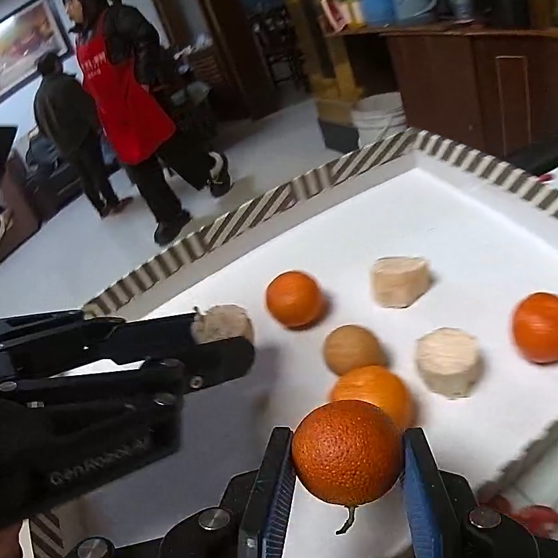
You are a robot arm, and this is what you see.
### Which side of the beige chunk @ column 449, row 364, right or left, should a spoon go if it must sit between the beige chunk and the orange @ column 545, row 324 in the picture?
right

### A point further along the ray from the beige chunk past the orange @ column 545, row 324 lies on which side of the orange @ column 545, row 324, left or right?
right

